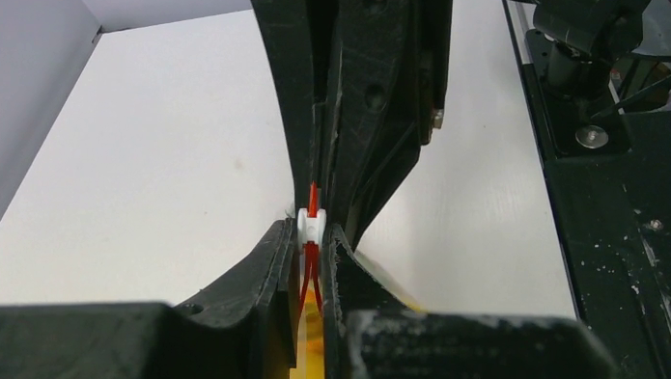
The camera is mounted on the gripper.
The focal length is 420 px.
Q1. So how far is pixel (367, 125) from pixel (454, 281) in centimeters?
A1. 28.9 centimeters

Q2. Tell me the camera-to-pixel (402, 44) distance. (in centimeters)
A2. 13.6 centimeters

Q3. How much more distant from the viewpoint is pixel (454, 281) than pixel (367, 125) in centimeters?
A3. 24.7 centimeters

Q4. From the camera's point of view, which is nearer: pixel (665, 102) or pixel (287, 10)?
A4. pixel (287, 10)

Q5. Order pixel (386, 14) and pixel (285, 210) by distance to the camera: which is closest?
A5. pixel (386, 14)

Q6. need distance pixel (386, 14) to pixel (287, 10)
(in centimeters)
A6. 3.5 centimeters

